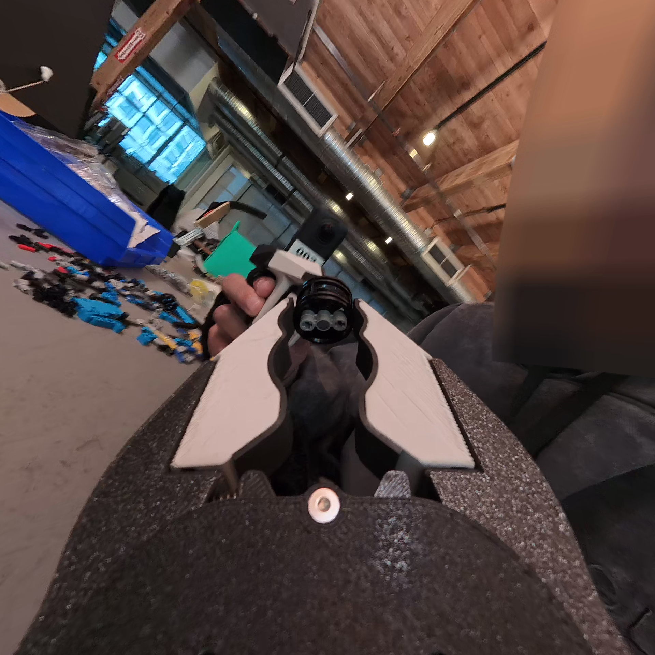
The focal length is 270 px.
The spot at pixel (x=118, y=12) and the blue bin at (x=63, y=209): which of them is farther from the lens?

the spot at pixel (x=118, y=12)

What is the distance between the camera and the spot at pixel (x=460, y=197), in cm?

I'd estimate 374.9 cm.

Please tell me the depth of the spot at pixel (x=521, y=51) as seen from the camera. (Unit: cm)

It's 208.9 cm away.

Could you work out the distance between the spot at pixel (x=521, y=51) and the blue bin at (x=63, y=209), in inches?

They're about 124.4 in apart.

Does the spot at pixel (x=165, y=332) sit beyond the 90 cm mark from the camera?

No.

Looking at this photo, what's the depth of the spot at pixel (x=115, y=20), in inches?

Somewhere near 156.9 in.

